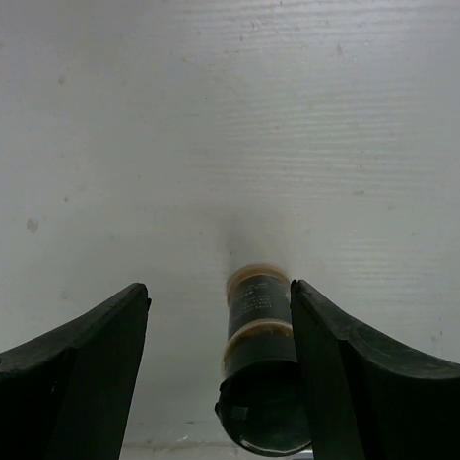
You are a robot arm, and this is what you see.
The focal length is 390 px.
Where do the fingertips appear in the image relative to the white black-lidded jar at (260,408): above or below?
above
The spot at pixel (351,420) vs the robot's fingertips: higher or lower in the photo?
lower
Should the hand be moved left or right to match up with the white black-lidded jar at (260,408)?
right
